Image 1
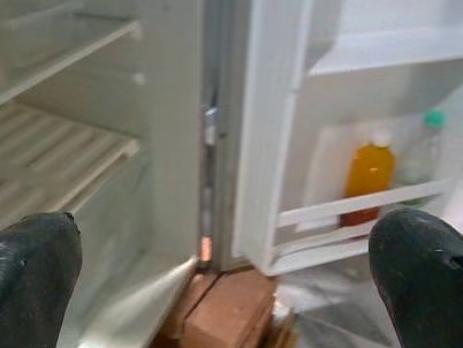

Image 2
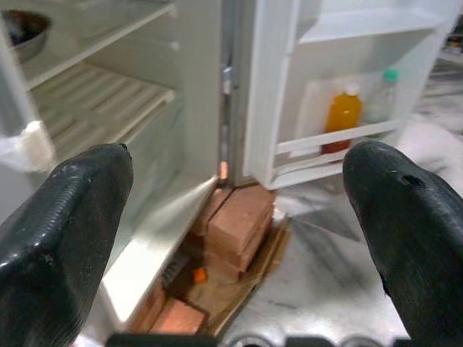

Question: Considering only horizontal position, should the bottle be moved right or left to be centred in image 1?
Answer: left

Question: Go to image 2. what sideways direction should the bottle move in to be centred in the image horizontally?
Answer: left

